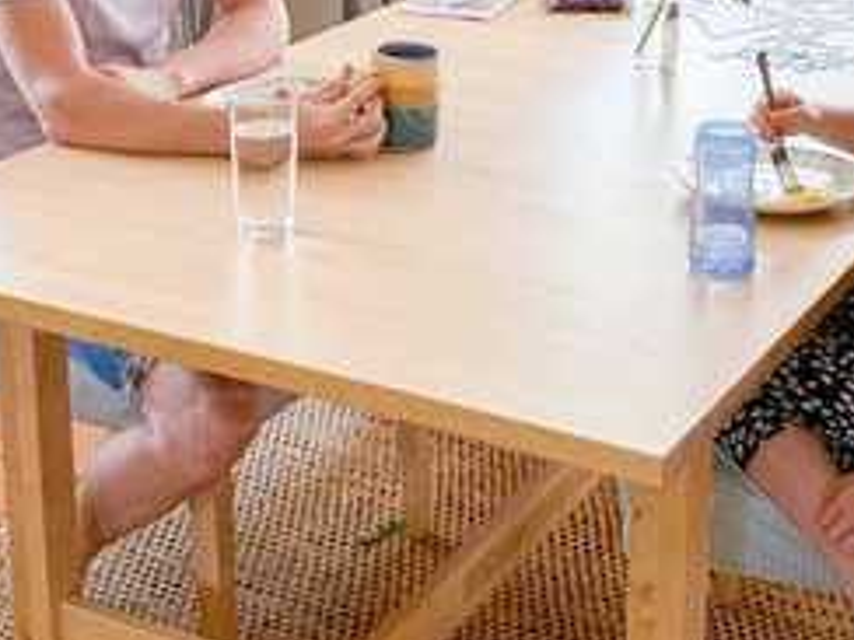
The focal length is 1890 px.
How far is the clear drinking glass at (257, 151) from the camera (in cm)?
179.5
